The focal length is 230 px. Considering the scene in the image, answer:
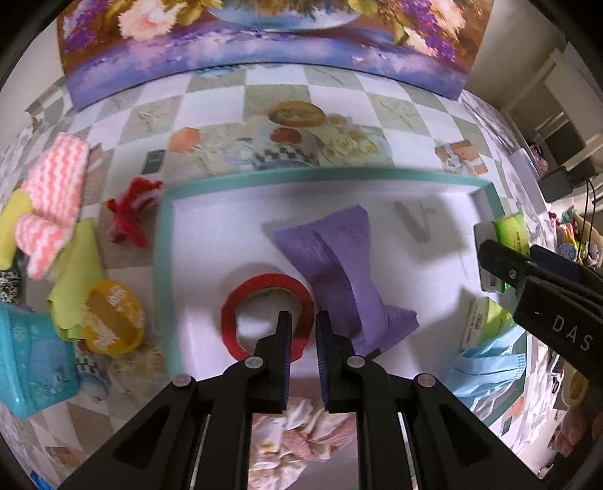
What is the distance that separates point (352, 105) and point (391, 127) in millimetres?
45

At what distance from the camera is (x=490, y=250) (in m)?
0.105

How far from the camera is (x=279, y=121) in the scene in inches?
7.04

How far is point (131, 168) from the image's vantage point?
153 millimetres

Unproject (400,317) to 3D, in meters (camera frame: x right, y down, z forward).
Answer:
(0.060, 0.035, 0.125)

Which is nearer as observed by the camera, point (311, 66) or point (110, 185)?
point (110, 185)

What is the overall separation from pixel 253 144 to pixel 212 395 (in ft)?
0.575

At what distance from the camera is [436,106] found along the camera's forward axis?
225mm

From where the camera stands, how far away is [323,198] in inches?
6.37

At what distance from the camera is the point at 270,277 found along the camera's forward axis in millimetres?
131

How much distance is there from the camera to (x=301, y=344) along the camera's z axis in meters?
0.130

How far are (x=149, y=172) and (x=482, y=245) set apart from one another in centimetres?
25.4

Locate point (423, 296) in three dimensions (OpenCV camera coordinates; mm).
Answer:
(95, 29, 158)

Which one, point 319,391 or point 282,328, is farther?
point 319,391

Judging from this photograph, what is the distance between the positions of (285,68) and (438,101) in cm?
21.8

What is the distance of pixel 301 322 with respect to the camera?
0.133m

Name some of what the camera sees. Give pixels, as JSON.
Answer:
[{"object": "red ring", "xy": [264, 291]}]

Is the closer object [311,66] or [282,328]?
[282,328]
